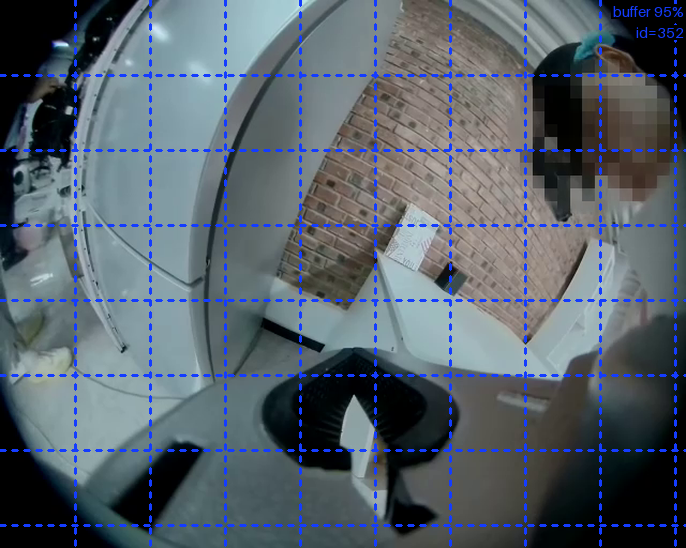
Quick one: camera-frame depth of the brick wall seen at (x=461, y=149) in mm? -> 557 millimetres
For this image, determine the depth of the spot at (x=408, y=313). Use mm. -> 320 millimetres
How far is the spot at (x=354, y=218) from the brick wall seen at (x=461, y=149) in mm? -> 630 millimetres
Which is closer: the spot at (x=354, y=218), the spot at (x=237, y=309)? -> The spot at (x=237, y=309)
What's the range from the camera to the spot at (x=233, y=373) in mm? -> 567 millimetres
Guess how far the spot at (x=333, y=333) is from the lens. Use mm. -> 864 millimetres
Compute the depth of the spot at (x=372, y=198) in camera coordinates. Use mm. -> 681 millimetres
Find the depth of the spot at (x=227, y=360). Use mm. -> 462 millimetres
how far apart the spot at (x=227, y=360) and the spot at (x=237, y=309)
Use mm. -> 231 millimetres
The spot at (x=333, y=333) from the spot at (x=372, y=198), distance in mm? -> 723 millimetres
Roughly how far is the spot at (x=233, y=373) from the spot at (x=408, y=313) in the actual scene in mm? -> 783 millimetres
